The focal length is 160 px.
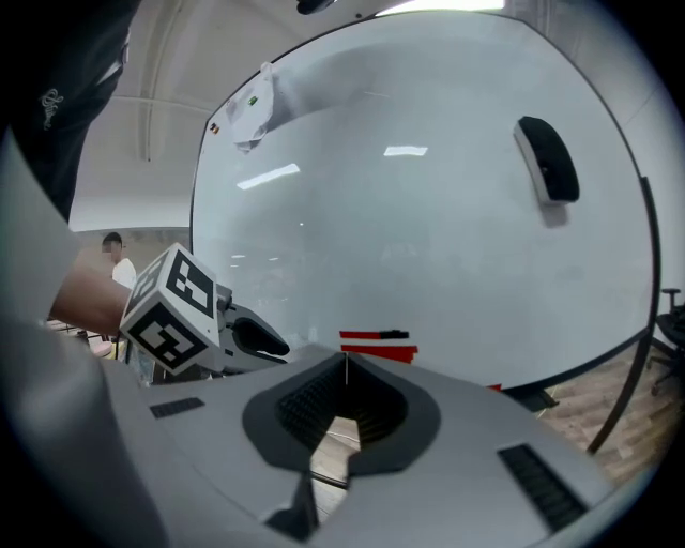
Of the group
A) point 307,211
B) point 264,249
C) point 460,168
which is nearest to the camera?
point 460,168

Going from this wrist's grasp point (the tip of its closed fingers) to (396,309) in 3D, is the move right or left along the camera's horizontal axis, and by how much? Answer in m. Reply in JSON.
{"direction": "right", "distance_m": 0.070}

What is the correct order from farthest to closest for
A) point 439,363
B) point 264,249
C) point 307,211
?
point 264,249
point 307,211
point 439,363

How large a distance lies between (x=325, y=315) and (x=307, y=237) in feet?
0.388

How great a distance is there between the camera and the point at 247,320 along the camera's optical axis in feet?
0.635

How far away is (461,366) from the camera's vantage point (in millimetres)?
164

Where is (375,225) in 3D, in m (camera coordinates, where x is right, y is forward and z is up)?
(0.037, 0.194, 0.061)

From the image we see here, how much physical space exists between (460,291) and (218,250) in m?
0.474

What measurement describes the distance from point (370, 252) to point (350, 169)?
0.119 meters

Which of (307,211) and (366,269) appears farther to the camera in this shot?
(307,211)

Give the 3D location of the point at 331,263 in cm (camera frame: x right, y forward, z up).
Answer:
(-2.0, 22.0, 1.4)

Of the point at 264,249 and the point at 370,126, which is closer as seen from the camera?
the point at 370,126

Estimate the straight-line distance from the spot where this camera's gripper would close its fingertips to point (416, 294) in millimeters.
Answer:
122

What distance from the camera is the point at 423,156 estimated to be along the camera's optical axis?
163mm

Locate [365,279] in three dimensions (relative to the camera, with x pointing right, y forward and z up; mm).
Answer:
(25, 204, -8)

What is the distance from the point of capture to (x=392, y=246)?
0.620 feet

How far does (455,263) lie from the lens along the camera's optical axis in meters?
0.163

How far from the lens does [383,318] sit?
0.199 m

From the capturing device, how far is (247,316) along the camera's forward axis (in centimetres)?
19.8

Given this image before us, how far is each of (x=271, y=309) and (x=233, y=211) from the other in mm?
230

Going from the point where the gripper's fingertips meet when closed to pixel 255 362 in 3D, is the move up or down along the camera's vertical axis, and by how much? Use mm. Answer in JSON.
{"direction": "down", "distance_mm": 45}

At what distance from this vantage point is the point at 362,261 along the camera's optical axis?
0.669 ft

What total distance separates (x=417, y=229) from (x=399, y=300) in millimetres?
88

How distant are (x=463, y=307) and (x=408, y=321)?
69 millimetres

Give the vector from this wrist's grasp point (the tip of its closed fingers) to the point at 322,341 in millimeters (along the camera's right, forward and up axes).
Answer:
(-29, 129, -52)

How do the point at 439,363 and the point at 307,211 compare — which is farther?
the point at 307,211

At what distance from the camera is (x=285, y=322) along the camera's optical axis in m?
0.260
